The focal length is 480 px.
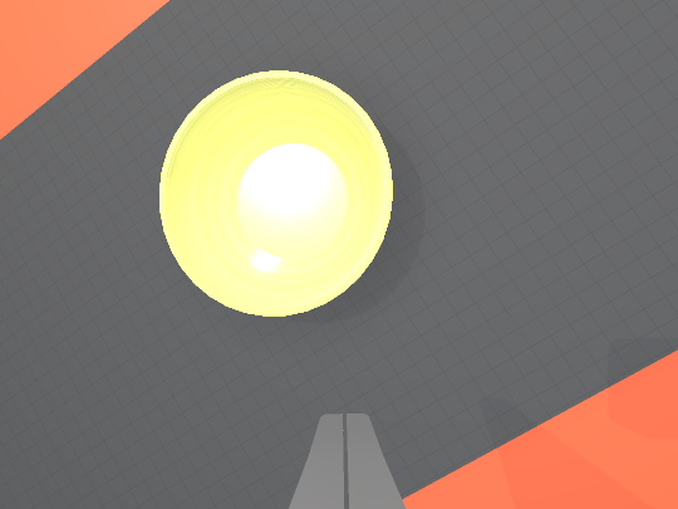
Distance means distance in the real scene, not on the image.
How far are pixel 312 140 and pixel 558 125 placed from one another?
123 mm

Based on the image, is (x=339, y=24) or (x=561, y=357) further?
(x=339, y=24)

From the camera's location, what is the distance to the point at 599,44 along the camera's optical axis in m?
0.228

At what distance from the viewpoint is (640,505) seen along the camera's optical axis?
0.226 m

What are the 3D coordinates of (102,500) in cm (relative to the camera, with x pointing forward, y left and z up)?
(28.5, 14.0, -14.6)

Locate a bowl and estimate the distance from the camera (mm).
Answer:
(275, 192), 259 mm

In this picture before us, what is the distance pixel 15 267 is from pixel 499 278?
0.287m

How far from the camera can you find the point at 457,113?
24.2 cm

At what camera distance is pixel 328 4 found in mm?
257

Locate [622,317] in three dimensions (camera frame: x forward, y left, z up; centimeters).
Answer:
(22.6, -13.6, -3.0)

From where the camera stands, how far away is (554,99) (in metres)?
0.233

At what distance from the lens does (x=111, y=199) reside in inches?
11.20

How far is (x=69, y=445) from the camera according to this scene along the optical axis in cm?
29.0

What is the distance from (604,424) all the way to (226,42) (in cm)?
28.2

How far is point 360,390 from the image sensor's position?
0.252 m

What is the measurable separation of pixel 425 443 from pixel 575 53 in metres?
0.208
